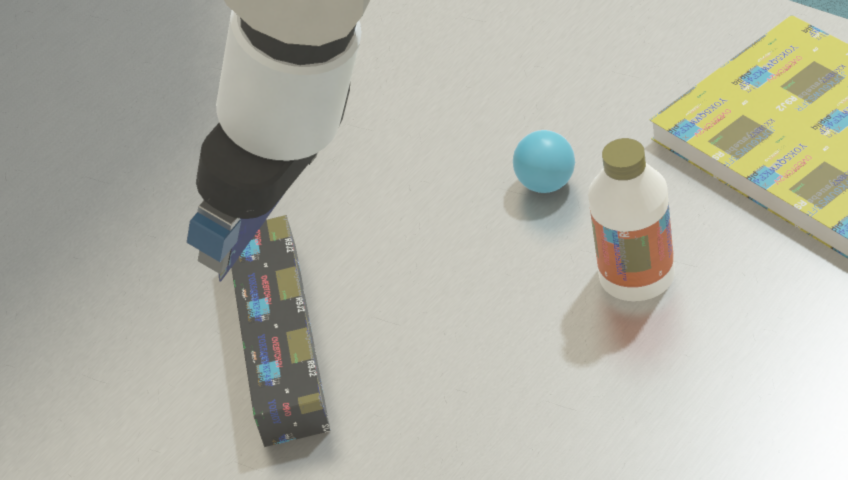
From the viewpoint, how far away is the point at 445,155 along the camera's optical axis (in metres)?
1.525

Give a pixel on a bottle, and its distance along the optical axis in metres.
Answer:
(631, 224), 1.323 metres

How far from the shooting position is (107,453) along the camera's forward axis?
4.453 feet

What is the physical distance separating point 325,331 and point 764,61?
16.61 inches

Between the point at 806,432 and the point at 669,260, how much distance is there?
0.172 meters

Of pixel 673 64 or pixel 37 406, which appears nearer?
pixel 37 406

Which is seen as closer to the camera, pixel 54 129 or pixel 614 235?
pixel 614 235

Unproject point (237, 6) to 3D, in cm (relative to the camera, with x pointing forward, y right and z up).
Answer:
(94.6, -9.4, 11.8)

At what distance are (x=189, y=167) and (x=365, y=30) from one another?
212 millimetres

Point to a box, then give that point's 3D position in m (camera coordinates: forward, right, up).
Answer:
[278,337], at (1.362, -0.106, -0.071)

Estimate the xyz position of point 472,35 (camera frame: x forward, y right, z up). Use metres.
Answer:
(1.628, 0.042, 0.178)

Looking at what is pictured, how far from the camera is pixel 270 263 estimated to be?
141.7cm

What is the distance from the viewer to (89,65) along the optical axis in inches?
66.31

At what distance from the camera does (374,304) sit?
1.420 metres

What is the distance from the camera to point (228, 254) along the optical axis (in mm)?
1099

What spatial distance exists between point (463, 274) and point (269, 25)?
0.508 metres

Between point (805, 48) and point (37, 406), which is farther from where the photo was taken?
point (805, 48)

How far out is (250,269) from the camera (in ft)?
4.646

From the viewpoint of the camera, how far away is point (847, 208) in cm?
138.2
